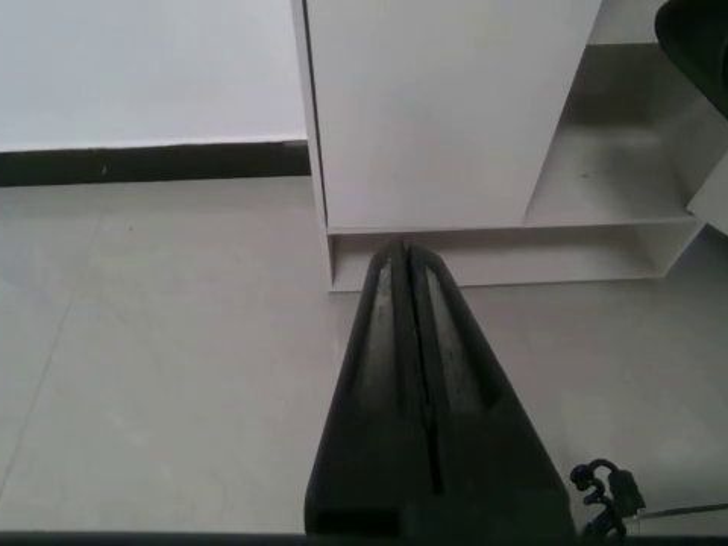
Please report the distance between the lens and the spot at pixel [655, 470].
Depth: 51.1 cm.
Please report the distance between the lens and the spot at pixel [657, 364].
Depth: 58.7 cm.
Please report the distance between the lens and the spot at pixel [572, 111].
Depth: 64.2 cm.
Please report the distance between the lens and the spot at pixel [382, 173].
Depth: 47.4 cm.
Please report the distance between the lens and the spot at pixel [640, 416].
Depth: 54.7 cm.
